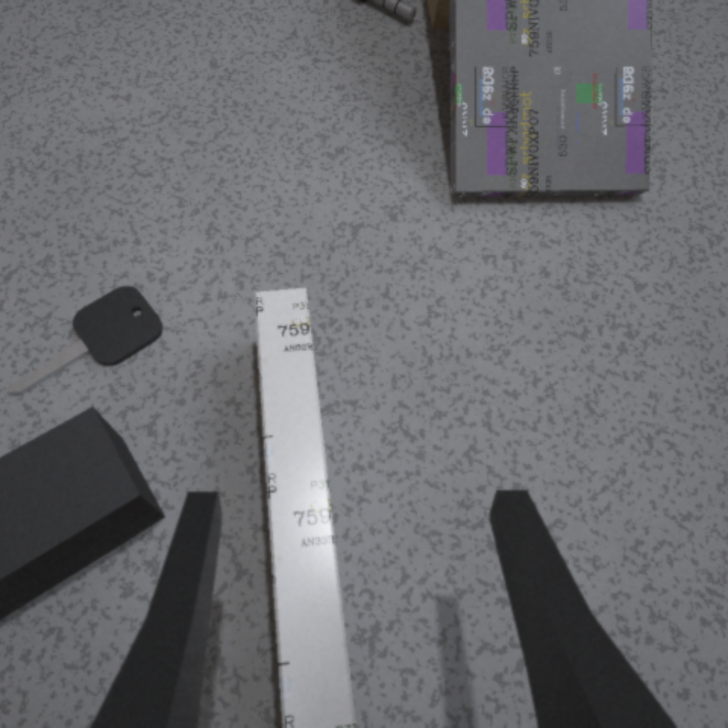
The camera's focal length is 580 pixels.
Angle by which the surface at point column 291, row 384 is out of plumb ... 90 degrees
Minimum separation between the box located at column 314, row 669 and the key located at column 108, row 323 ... 0.037 m
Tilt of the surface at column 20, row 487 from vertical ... 90 degrees
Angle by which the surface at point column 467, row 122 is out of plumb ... 61 degrees
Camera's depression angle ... 64 degrees
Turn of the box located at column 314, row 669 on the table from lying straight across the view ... 82 degrees
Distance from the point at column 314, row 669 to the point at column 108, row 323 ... 0.140 m
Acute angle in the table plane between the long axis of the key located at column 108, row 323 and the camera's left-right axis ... 40 degrees
